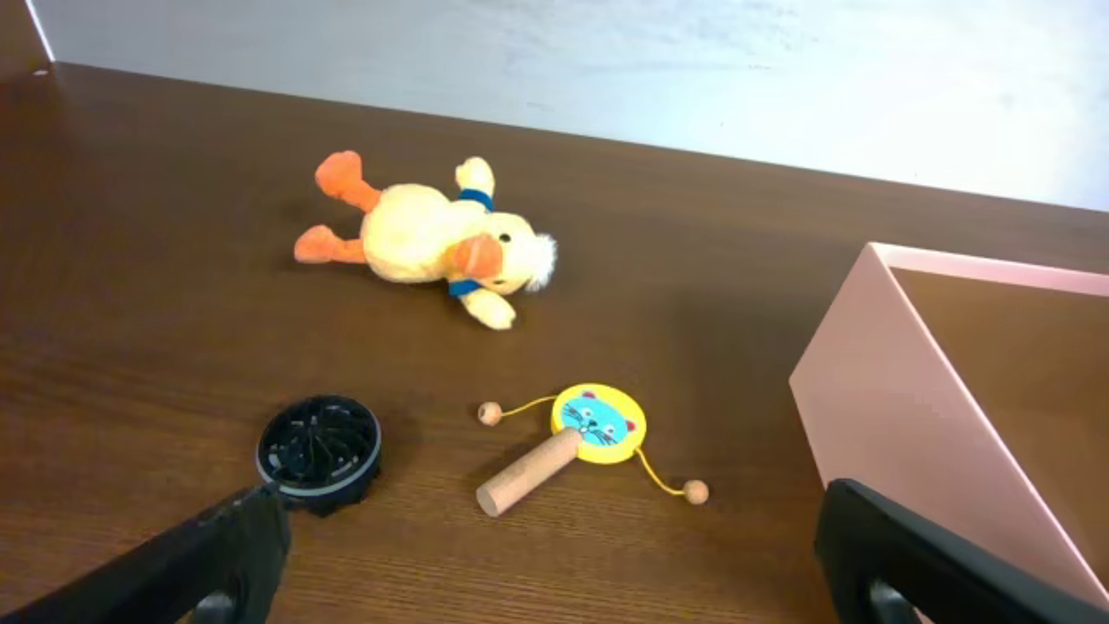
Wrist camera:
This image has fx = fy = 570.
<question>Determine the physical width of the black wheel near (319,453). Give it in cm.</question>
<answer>5.1 cm</answer>
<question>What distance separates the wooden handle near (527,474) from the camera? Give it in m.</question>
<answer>0.254 m</answer>
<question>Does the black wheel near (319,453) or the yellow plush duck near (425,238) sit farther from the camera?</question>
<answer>The yellow plush duck</answer>
